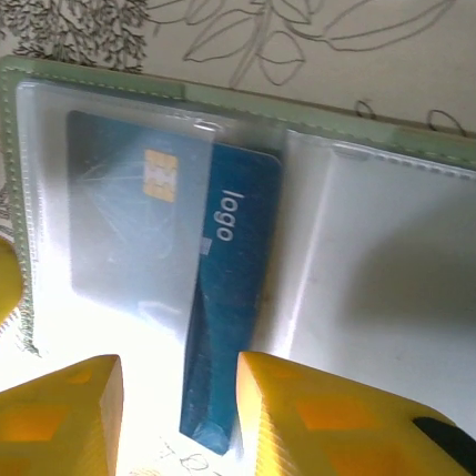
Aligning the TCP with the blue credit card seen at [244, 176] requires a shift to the right.
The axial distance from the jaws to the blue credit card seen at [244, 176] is 13 mm.
